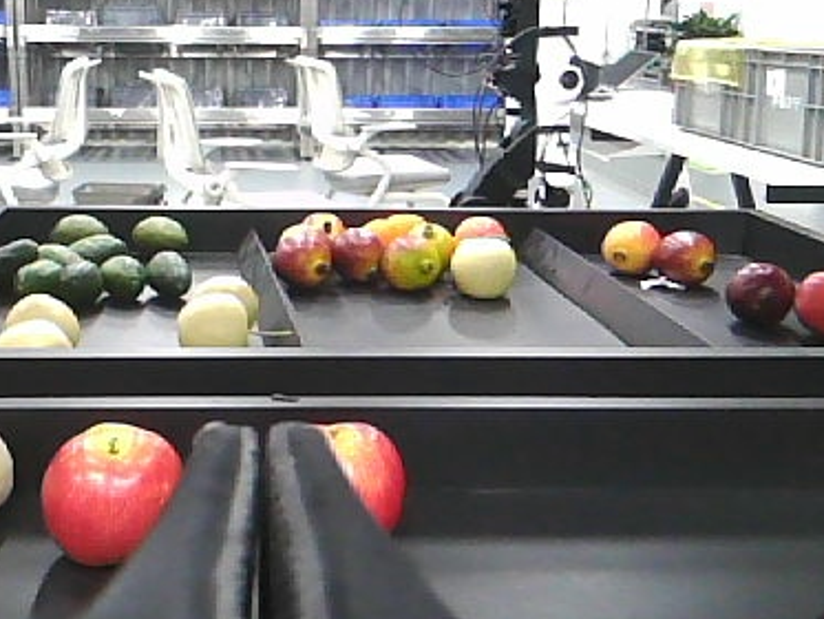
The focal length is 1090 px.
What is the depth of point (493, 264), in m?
1.375
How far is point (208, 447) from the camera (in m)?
0.107
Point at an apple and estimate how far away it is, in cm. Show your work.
Position in the image: (111, 478)
Edges: (64, 550), (145, 429)
Span in the image = √((145 - 64)² + (550 - 429)²) = 146 px
True span ≈ 9.5 cm
Distance from the camera = focal length · true span / span in the image = 1090 · 9.5 / 146 = 70.9 cm
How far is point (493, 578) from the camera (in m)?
0.731
